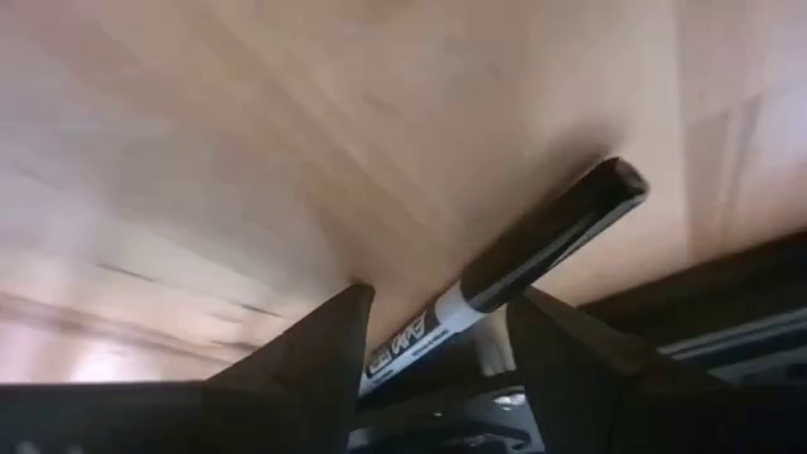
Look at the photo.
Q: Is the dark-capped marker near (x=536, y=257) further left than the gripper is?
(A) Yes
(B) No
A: B
